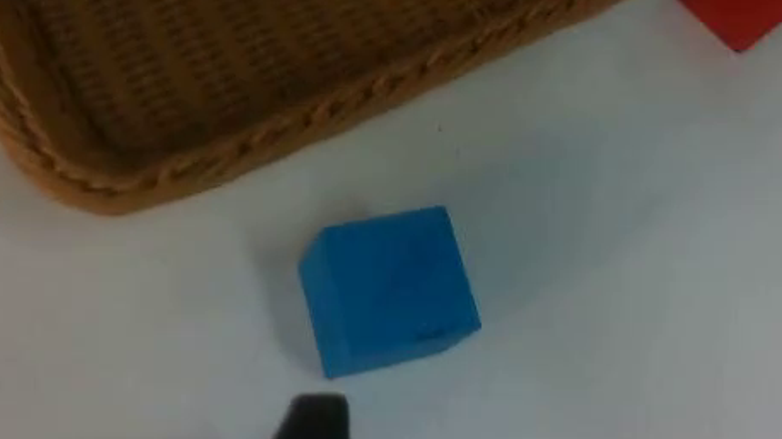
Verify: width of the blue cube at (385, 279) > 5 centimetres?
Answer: yes
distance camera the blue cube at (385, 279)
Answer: roughly 37.0 centimetres
